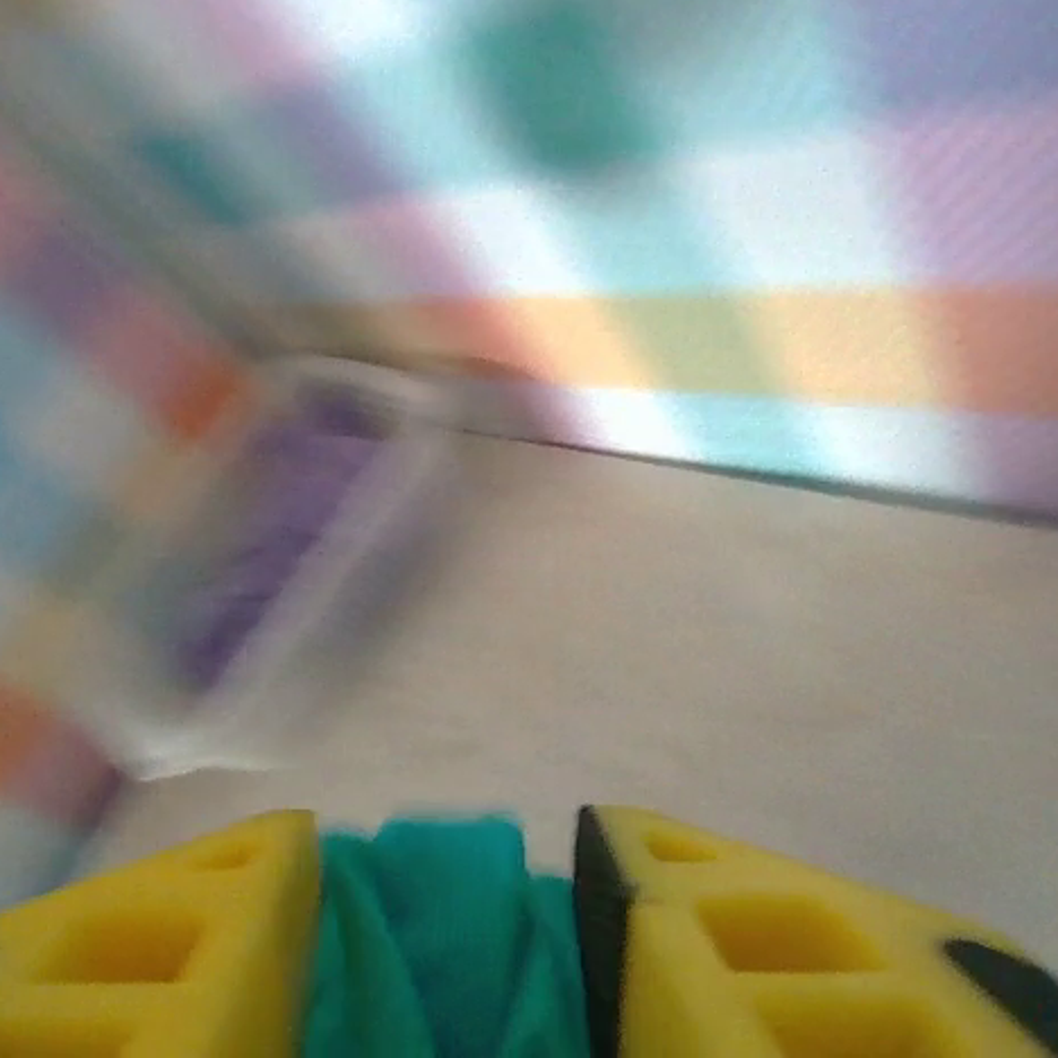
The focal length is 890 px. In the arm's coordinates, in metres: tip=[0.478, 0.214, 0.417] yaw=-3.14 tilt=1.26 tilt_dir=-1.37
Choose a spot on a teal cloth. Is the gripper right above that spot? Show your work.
Teal cloth: at (448, 946)
Where the gripper would land: (449, 853)
Error right in the picture ≈ 0.000 m
Error up in the picture ≈ -0.010 m
Picture right, in the arm's axes = (cos(yaw), sin(yaw)) = (cos(-3.14), sin(-3.14)) = (-1.000, -0.002)
Picture up, in the arm's axes = (-sin(yaw), cos(yaw)) = (0.002, -1.000)
Move = error right × picture right + error up × picture up = 0.000 × (-1.000, -0.002) + (-0.010) × (0.002, -1.000) = (0.000, 0.010) m
Target = tip + move = (0.478, 0.214) + (0.000, 0.010) = (0.478, 0.224) m
Length of the move = √(0.000² + 0.010²) = 0.010 m
Lined up (within 0.02 m)? 0.010 < 0.02, so yes
